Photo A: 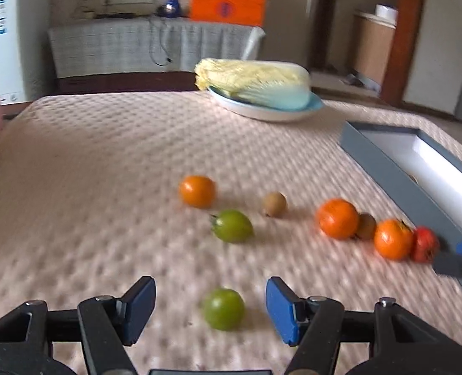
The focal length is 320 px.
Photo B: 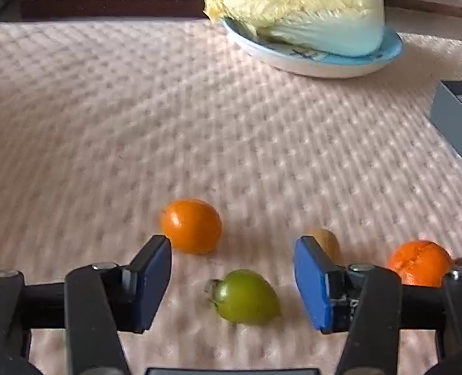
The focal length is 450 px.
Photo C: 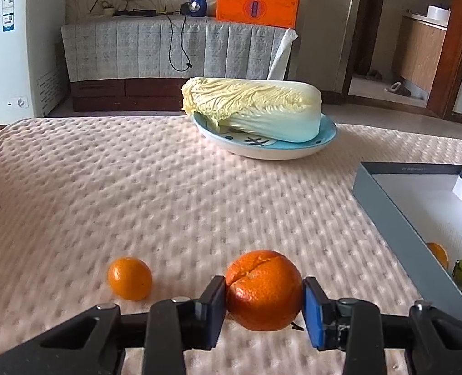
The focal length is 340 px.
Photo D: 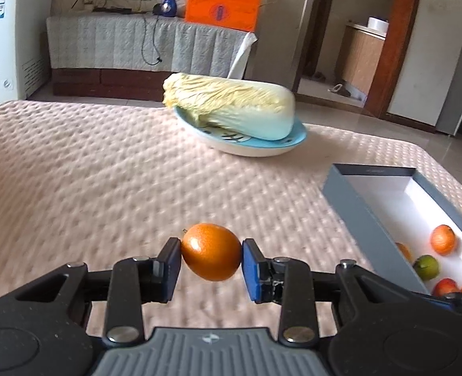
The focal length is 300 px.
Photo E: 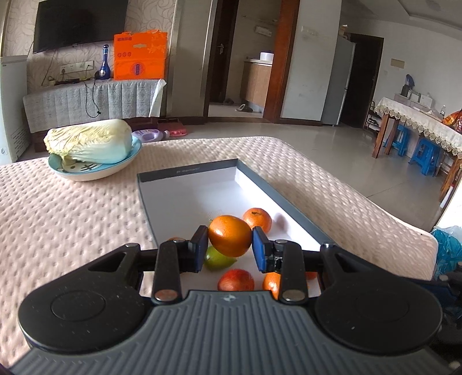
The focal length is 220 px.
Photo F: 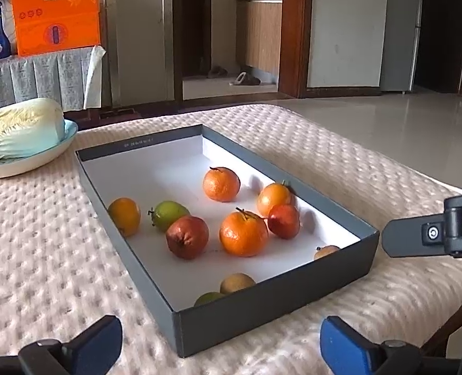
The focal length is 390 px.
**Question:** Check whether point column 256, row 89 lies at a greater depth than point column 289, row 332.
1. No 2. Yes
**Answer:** 2

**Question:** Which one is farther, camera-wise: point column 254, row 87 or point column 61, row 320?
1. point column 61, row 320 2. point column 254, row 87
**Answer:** 2

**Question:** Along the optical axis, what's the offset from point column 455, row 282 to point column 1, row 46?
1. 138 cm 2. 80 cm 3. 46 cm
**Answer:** 1

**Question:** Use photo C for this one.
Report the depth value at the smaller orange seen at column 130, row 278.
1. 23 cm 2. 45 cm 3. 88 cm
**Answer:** 1

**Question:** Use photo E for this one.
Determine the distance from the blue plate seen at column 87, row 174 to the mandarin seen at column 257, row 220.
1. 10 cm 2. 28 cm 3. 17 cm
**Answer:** 2

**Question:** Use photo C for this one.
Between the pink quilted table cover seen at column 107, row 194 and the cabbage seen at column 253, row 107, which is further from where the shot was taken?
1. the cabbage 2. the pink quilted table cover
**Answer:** 1

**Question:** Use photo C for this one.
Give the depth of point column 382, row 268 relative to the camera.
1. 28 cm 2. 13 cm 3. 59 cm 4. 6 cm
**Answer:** 1

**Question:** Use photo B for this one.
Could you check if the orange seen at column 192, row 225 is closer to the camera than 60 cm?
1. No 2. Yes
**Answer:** 2

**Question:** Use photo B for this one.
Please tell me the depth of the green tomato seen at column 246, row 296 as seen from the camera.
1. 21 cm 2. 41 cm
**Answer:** 1

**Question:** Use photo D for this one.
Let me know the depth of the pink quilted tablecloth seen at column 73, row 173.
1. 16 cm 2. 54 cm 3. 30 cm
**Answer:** 3

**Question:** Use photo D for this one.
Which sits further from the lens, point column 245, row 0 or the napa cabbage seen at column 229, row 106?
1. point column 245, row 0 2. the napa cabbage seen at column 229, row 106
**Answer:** 1

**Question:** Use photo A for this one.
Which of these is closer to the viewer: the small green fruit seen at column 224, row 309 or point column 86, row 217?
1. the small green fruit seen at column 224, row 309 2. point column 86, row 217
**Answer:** 1

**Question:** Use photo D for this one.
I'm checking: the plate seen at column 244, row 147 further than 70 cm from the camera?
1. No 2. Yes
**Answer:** 1

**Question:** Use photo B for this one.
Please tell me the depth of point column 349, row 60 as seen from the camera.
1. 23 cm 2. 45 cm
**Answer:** 2

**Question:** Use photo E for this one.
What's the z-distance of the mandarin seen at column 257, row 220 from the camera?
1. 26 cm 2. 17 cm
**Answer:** 1

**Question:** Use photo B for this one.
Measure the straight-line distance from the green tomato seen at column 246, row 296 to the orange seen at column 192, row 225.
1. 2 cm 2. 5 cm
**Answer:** 2

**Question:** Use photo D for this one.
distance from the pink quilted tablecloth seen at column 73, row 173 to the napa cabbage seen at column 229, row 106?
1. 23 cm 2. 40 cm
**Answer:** 1

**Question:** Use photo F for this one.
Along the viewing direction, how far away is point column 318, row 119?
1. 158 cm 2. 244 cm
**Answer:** 2

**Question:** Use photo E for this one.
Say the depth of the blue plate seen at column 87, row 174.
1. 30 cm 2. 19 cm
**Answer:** 1

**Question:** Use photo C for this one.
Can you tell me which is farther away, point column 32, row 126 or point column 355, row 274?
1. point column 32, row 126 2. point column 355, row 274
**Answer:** 1

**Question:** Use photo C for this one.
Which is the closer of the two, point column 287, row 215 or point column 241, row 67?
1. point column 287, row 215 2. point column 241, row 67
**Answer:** 1

